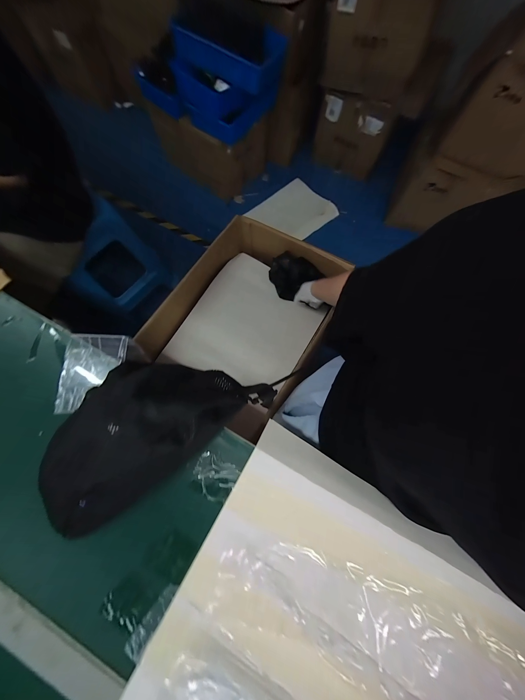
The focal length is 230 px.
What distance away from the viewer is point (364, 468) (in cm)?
39.1

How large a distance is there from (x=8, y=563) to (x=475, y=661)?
1.924 ft

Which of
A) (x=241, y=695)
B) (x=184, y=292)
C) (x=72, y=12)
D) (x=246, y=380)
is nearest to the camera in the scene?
(x=241, y=695)

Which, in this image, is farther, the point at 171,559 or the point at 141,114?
the point at 141,114

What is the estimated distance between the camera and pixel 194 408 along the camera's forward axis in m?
0.294

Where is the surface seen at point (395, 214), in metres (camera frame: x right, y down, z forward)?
(0.698, -0.712, 1.215)

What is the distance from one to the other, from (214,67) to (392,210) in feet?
3.186

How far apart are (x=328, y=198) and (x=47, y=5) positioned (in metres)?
1.521

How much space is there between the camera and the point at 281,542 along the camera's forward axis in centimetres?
31.3

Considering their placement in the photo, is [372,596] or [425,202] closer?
[372,596]

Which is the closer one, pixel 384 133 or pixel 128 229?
pixel 128 229

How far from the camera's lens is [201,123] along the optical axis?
3.272ft

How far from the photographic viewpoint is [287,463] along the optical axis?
1.124 feet

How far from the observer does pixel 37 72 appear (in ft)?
4.108

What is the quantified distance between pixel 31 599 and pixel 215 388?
0.340 metres

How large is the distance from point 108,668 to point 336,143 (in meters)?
1.839

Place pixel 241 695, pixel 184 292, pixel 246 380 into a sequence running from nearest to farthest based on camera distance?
pixel 241 695, pixel 184 292, pixel 246 380

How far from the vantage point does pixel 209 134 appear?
1.029 m

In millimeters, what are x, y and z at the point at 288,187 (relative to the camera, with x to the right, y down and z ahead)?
(148, -918, 1312)

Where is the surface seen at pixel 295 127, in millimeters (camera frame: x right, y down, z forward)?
(159, -1065, 1105)

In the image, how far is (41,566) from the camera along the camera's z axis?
1.004 ft

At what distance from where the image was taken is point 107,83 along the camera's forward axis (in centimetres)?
117.8

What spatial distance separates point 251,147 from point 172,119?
0.358 metres
